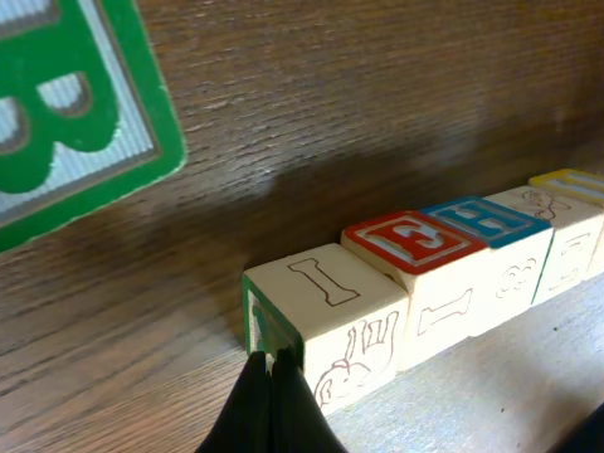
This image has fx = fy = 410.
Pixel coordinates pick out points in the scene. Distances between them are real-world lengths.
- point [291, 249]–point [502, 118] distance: 8.8 cm
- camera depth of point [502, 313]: 13.0 cm
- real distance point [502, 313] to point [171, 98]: 11.4 cm
